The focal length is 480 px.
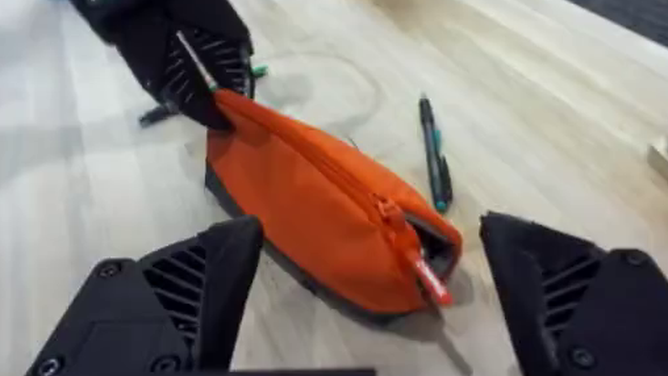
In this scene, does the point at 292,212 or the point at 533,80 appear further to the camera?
the point at 533,80

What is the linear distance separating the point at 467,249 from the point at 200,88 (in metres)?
0.23

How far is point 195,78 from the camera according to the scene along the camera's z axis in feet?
1.17

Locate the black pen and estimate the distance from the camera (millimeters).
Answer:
(433,153), 398 millimeters

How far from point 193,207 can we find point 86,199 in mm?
110

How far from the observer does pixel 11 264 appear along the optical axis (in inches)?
16.12

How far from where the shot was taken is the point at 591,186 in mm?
353

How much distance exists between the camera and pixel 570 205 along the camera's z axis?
344 mm

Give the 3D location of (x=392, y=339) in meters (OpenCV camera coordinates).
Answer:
(0.037, 0.096, 0.302)

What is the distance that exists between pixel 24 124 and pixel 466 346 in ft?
1.73

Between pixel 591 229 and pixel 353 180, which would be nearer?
pixel 353 180

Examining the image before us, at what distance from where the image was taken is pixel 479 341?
0.29 meters

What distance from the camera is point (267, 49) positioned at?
1.904 feet

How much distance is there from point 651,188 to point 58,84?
2.098 feet

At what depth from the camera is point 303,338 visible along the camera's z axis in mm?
314

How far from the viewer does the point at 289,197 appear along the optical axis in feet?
1.03

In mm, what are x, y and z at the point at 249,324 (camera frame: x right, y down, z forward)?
(-57, 92, 329)
